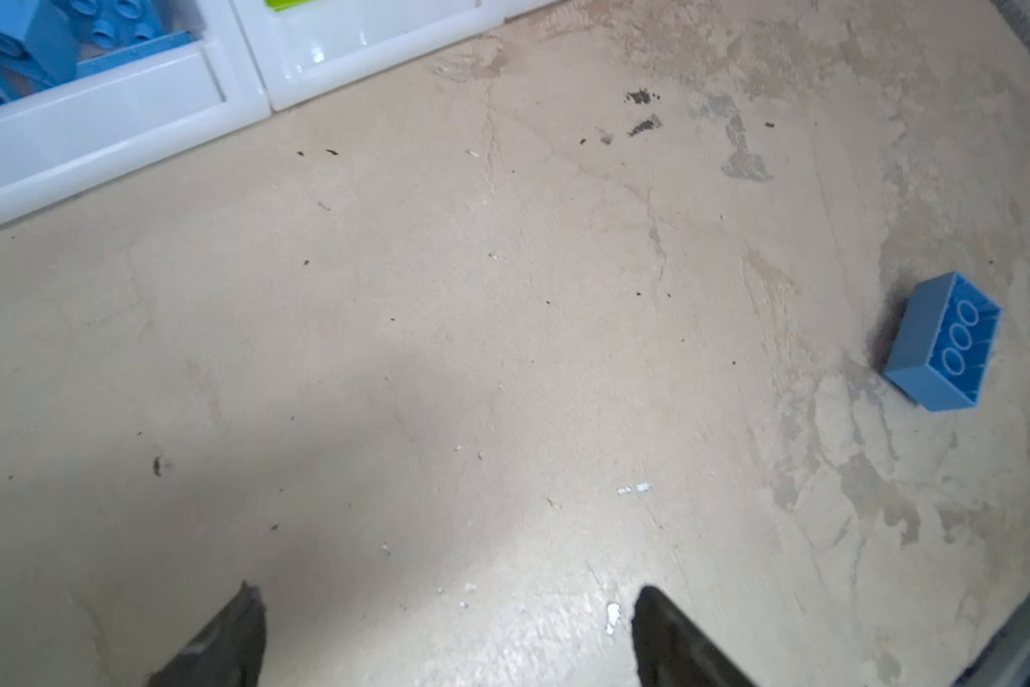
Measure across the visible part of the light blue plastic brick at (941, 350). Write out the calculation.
True size ≈ 7.0 cm
Endpoints: (923, 407), (965, 277)
Size in pixels = sqrt((965 - 923)^2 + (407 - 277)^2) = 137 px
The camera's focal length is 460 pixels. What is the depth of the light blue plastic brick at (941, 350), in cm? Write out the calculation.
Distance = focal length * true size / size in pixels = 460 * 7.0 / 137 = 23.5 cm
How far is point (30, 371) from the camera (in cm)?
17.0
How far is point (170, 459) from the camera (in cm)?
17.2
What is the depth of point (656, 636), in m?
0.088
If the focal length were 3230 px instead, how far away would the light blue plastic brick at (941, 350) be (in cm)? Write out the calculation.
Distance = focal length * true size / size in pixels = 3230 * 7.0 / 137 = 165.0 cm
